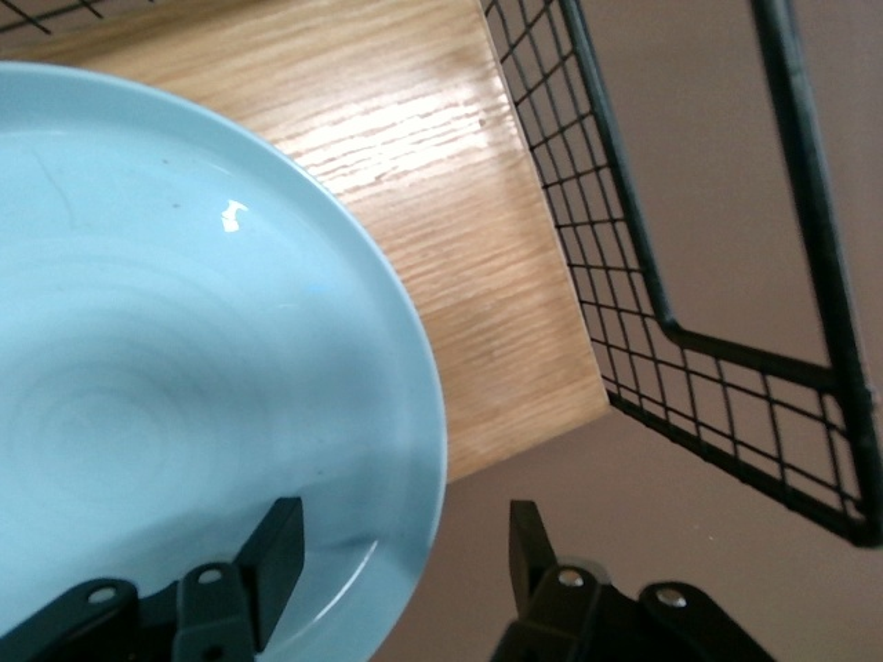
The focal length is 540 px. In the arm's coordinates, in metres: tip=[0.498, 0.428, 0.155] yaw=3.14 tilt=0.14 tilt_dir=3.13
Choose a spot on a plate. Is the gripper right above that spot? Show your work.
Plate: pixel (215, 355)
Spot straight below the gripper: (409, 527)
Error right in the picture: about -0.053 m
Error up in the picture: about 0.055 m
Picture right, in the arm's axes = (cos(yaw), sin(yaw)) = (cos(3.14), sin(3.14)) = (-1.000, 0.002)
Picture up, in the arm's axes = (-sin(yaw), cos(yaw)) = (-0.002, -1.000)
Move = error right * picture right + error up * picture up = -0.053 * (-1.000, 0.002) + 0.055 * (-0.002, -1.000) = (0.053, -0.055) m
Goal = tip + move = (0.498, 0.428) + (0.053, -0.055) = (0.551, 0.373) m
Distance to move = sqrt(0.053^2 + (-0.055)^2) = 0.076 m
Lined up (within 0.02 m)? 0.076 >= 0.02, so no
